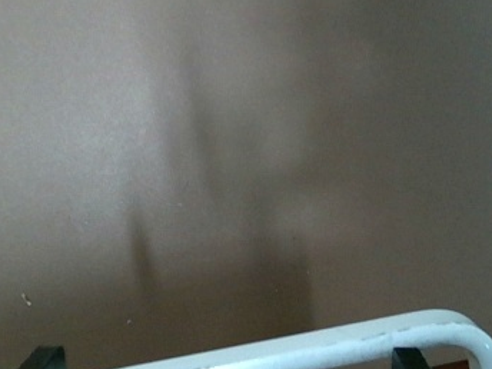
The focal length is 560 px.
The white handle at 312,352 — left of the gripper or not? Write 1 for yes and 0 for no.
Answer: 0
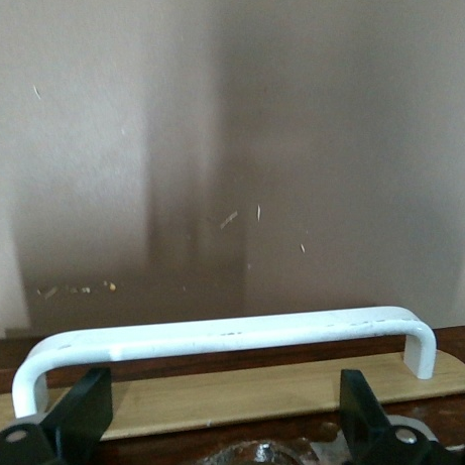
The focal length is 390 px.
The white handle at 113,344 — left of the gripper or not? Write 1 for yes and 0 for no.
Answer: 1
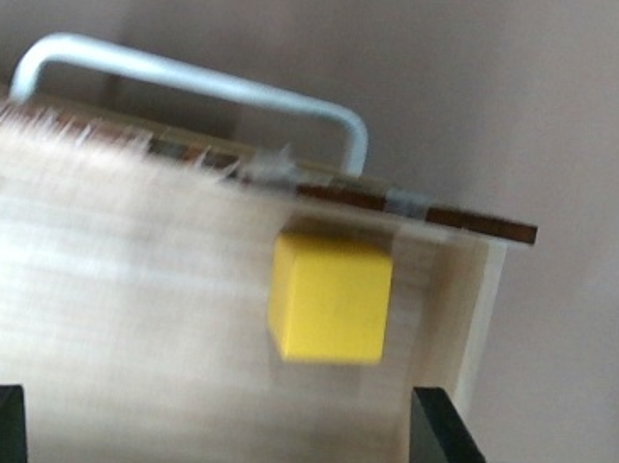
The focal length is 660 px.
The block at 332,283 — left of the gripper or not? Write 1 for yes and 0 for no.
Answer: 0
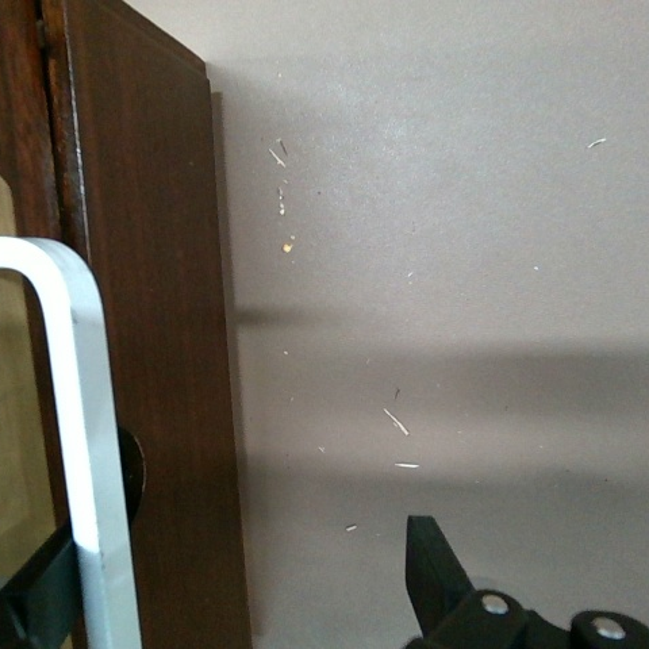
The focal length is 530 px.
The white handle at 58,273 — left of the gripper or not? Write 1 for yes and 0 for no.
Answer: 1
